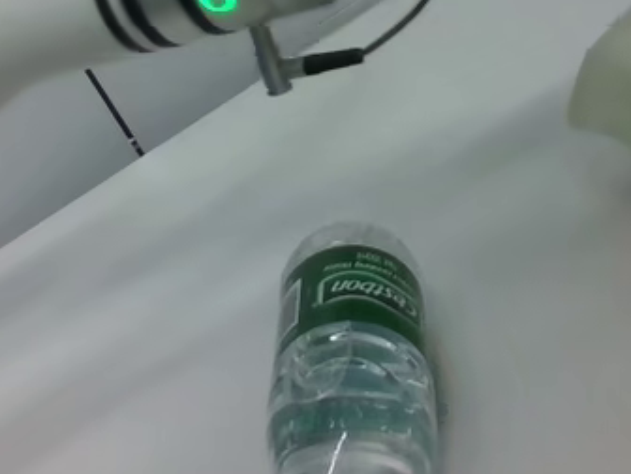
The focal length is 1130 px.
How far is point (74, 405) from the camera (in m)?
0.574
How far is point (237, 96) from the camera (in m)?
0.874
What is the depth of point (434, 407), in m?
0.403
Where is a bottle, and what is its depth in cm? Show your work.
Location: (353, 390)
Opposite edges: (271, 395), (434, 395)
Size in the image = 434 - 271 = 163 px
Physical size ≈ 5.7 cm
Depth = focal length × physical size / size in the image = 1130 × 5.7 / 163 = 39.5 cm
